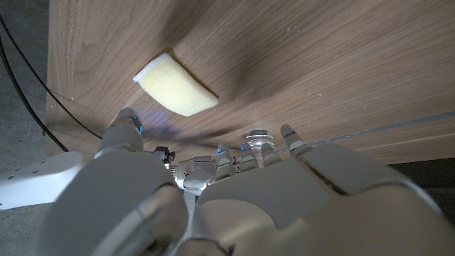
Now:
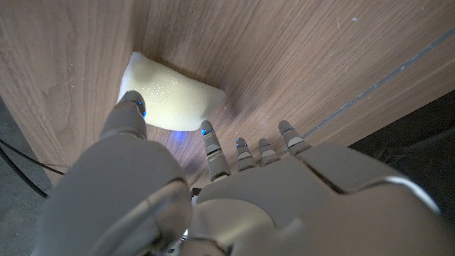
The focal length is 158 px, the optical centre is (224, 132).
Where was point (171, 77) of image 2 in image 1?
[184, 78]
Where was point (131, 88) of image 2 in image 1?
[150, 75]
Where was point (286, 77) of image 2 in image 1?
[266, 109]
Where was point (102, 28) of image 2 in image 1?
[149, 29]
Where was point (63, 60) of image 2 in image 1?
[111, 33]
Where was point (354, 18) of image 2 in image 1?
[320, 95]
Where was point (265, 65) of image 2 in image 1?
[253, 96]
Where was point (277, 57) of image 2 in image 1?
[263, 95]
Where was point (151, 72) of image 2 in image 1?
[171, 69]
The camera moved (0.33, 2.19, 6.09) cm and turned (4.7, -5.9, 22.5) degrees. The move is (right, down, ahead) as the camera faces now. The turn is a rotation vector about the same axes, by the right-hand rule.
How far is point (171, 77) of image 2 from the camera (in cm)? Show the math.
Match in image 1: (184, 78)
Lens distortion: small, but non-square pixels can throw off triangulation
Depth ≈ 15.7 cm
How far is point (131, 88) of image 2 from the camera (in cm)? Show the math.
Match in image 1: (150, 75)
Lens distortion: small, but non-square pixels can throw off triangulation
Depth ≈ 15.3 cm
